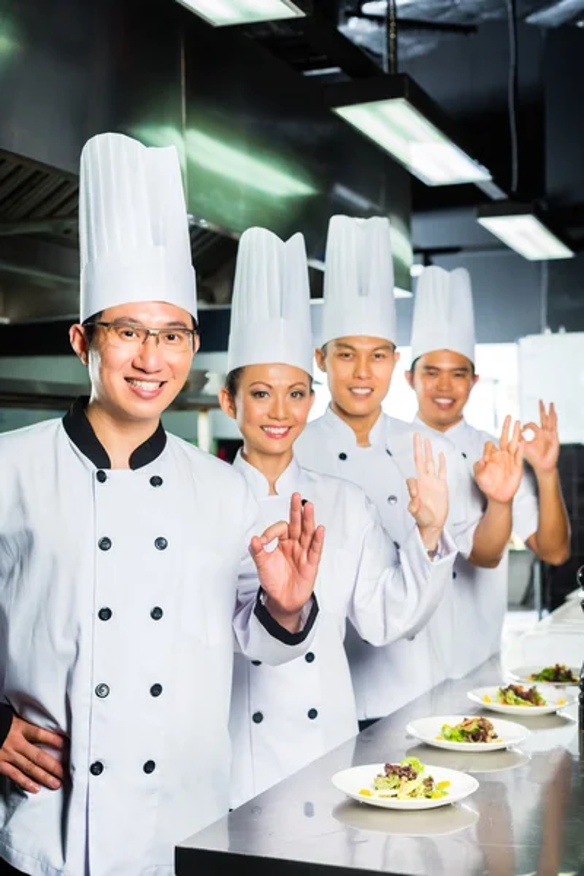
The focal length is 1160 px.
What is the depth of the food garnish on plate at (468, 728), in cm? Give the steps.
Endpoints: (438, 734), (496, 734)
Actual size ≈ 11.3 cm
Apparent size = 496 - 438 = 58 px
Distance = focal length · actual size / apparent size = 1160 · 11.3 / 58 = 226.0 cm
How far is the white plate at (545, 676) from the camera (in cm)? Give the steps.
Endpoints: (510, 672), (579, 678)
Actual size ≈ 17.5 cm
Apparent size = √((579 - 510)² + (678 - 672)²) = 69 px
Distance = focal length · actual size / apparent size = 1160 · 17.5 / 69 = 294.2 cm
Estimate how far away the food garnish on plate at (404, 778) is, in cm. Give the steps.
Endpoints: (359, 791), (448, 790)
Actual size ≈ 14.8 cm
Apparent size = √((448 - 359)² + (791 - 790)²) = 89 px
Distance = focal length · actual size / apparent size = 1160 · 14.8 / 89 = 192.9 cm
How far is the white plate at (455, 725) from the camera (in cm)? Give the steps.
Endpoints: (406, 730), (529, 735)
Actual size ≈ 24.4 cm
Apparent size = √((529 - 406)² + (735 - 730)²) = 123 px
Distance = focal length · actual size / apparent size = 1160 · 24.4 / 123 = 230.1 cm
